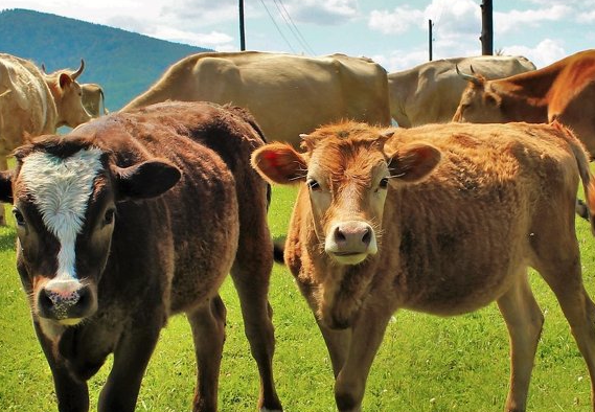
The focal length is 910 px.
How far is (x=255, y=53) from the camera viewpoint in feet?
60.2

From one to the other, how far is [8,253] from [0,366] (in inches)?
203

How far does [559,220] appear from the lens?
6.57 metres

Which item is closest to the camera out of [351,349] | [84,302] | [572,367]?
[84,302]

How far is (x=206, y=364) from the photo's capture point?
6.55 m

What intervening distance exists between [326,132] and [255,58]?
41.6 feet

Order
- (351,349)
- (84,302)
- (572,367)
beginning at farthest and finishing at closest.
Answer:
(572,367) → (351,349) → (84,302)

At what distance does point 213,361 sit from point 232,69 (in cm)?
1149

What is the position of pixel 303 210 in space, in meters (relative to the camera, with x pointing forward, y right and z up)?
(6.18, 0.04, -0.03)

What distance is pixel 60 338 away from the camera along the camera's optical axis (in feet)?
16.2

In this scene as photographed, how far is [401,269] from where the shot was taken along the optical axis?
5.90 meters

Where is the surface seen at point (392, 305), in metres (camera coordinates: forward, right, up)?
(5.69, 0.60, -0.63)

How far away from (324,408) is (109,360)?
2.31 m

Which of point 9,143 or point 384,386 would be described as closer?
point 384,386

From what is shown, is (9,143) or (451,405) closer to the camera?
(451,405)

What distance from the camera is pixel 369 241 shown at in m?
4.99

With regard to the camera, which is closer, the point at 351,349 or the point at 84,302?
the point at 84,302

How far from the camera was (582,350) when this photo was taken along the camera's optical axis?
6524mm

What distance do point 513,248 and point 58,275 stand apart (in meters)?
3.29

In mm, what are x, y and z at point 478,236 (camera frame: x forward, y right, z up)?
(6177, 1239, -212)

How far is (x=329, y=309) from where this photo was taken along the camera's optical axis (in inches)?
224

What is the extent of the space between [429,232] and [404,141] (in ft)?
2.09

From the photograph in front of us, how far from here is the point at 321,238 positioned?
561 centimetres
